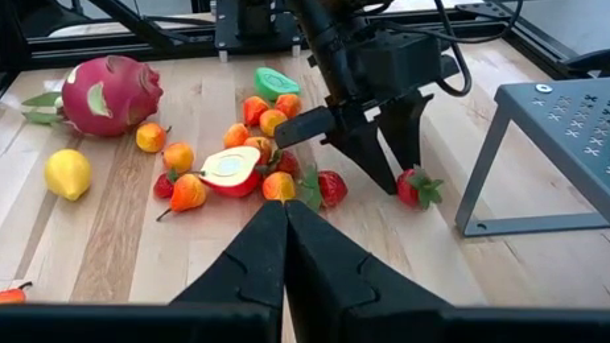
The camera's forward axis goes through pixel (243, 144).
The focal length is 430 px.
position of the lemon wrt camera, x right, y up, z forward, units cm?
(-16.4, -1.8, 40.2)
